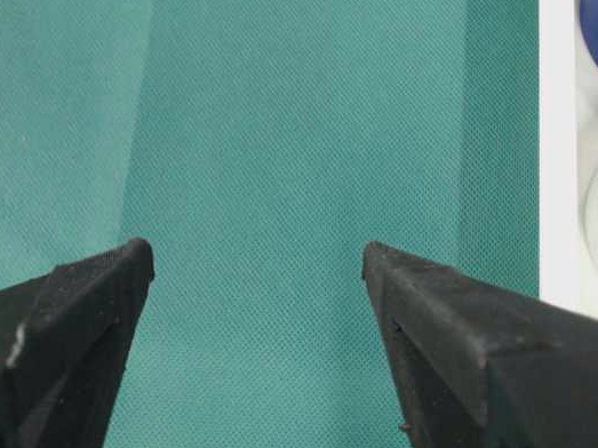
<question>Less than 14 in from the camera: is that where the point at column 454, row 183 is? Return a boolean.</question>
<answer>true</answer>
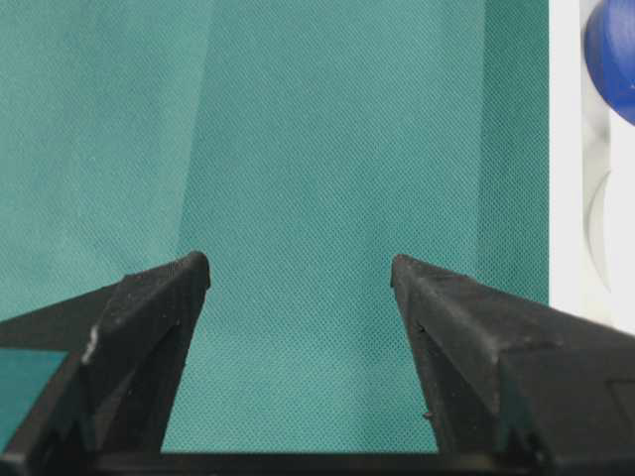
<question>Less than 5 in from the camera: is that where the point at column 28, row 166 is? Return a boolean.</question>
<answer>false</answer>
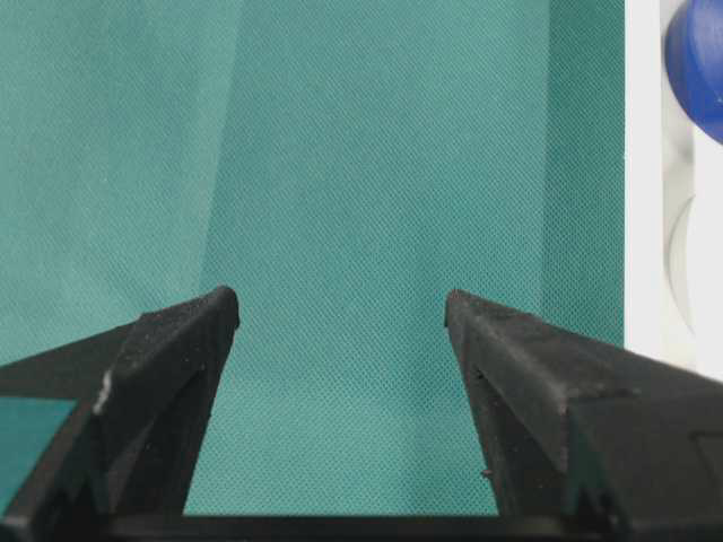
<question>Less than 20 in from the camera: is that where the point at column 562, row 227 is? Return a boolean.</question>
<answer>true</answer>
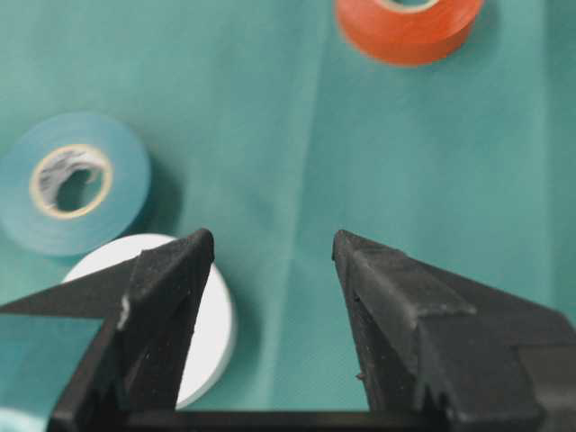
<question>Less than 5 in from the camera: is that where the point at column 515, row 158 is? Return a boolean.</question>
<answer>false</answer>
